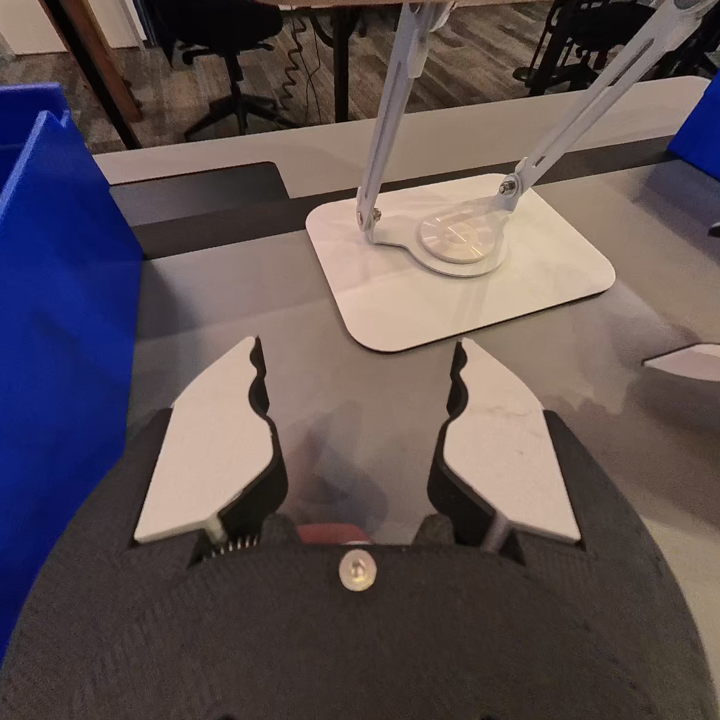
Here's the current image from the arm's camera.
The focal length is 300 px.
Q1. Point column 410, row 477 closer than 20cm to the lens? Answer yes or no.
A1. Yes.

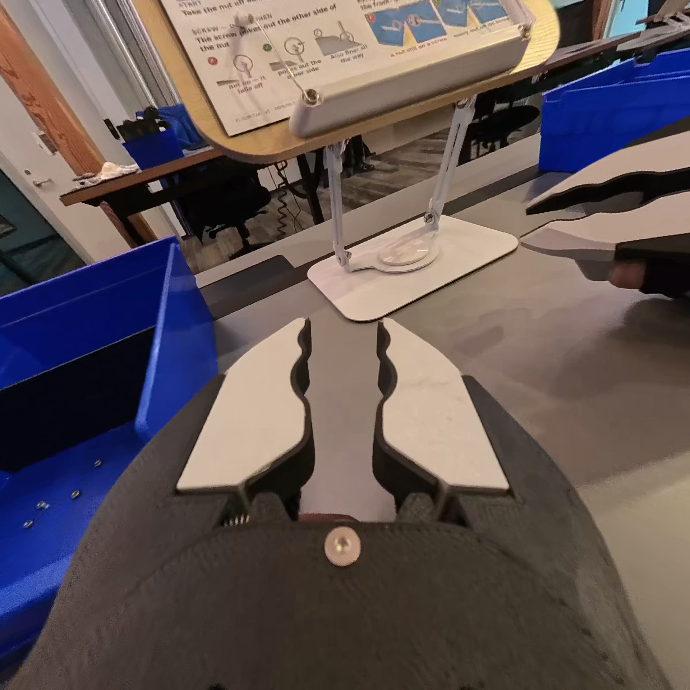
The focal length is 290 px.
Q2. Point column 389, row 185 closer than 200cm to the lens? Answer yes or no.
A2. No.

